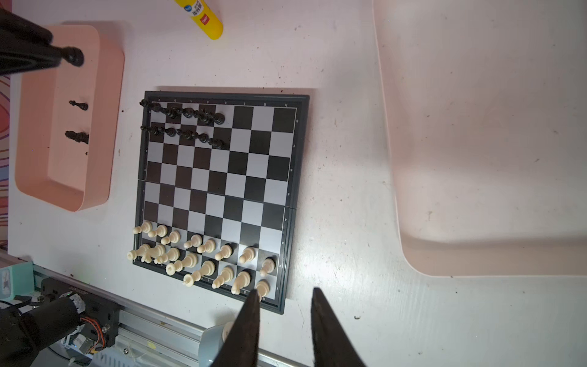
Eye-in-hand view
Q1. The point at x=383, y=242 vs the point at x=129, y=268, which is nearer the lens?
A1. point at x=383, y=242

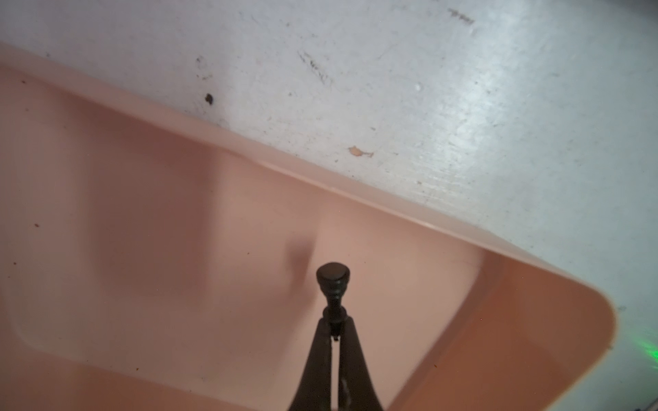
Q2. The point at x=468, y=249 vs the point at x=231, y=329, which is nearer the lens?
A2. point at x=468, y=249

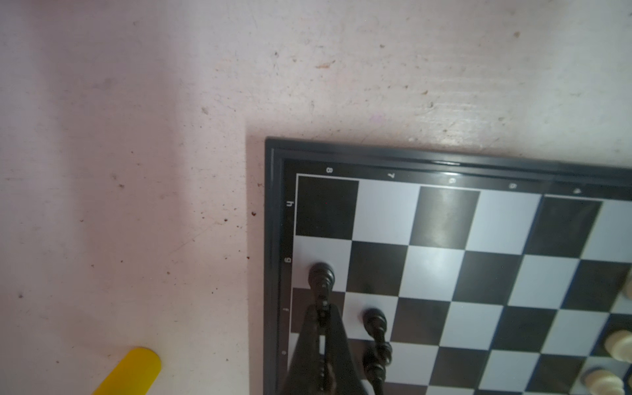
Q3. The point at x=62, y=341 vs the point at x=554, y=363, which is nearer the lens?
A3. point at x=554, y=363

